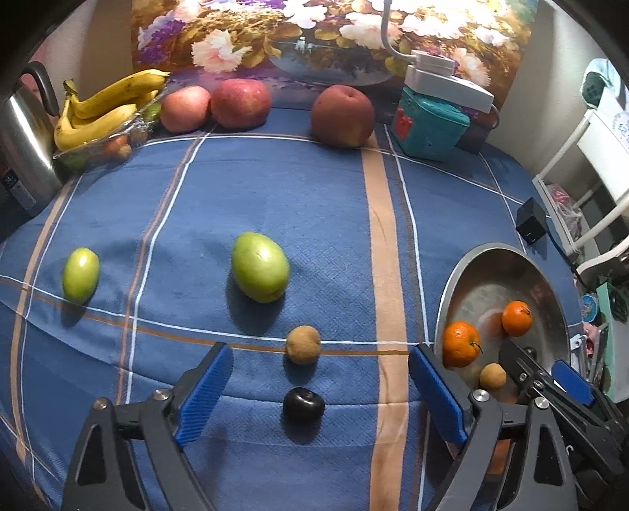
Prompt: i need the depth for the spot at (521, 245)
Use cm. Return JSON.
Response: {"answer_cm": 24.9}

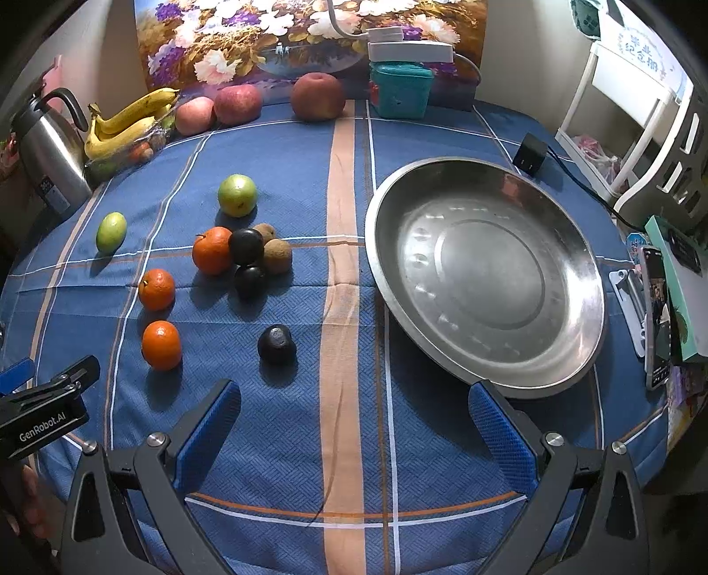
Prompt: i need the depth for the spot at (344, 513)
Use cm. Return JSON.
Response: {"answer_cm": 13.6}

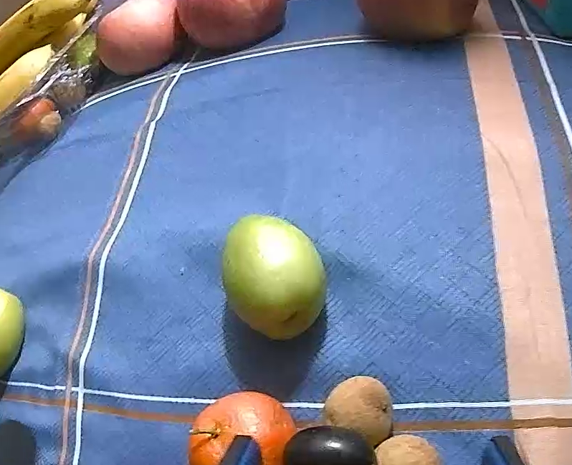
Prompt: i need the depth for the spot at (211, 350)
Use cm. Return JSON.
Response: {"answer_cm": 17.9}

